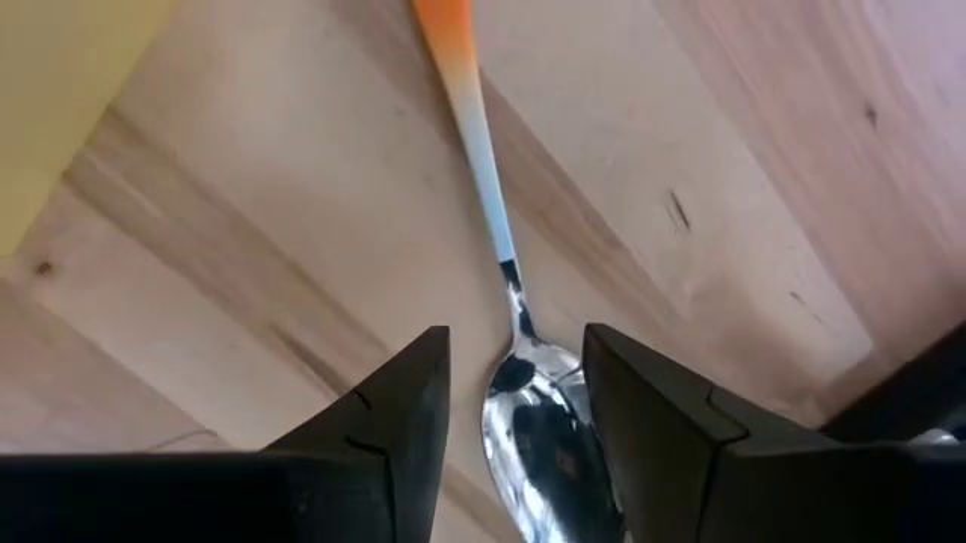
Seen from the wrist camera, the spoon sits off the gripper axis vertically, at 4.4 cm down.
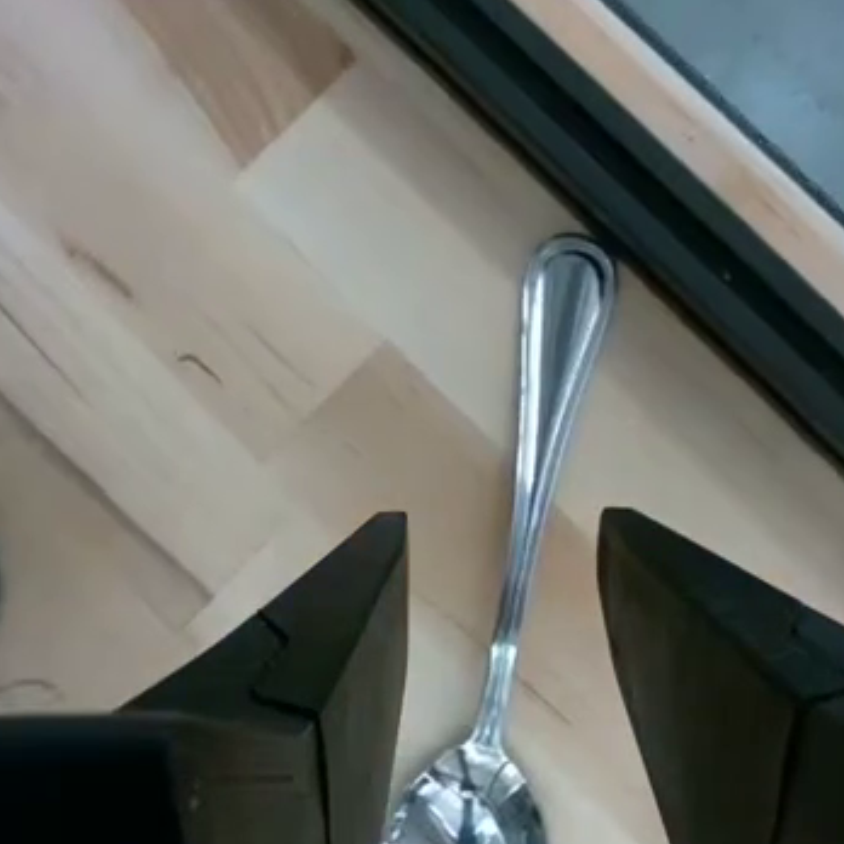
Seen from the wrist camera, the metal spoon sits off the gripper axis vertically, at 9.1 cm down.
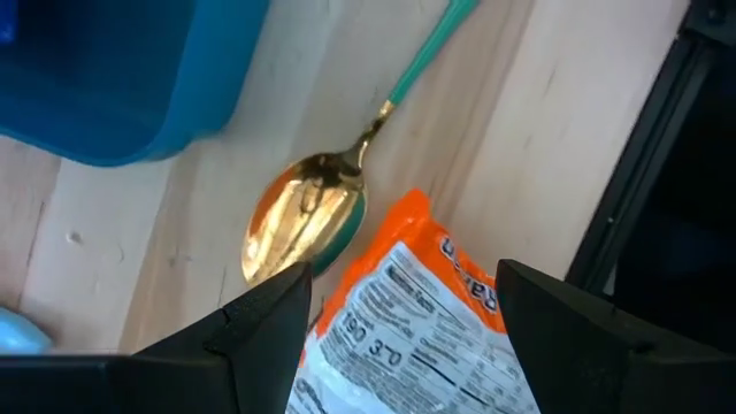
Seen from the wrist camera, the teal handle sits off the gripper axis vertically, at 7.5 cm up.
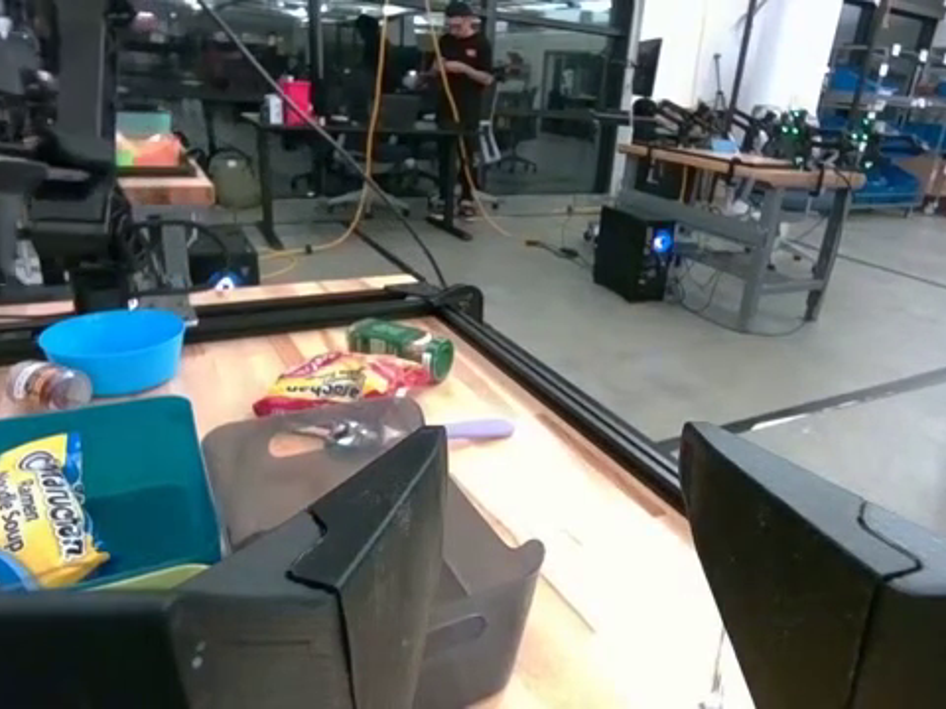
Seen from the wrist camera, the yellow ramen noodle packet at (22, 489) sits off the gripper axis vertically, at 14.5 cm down.
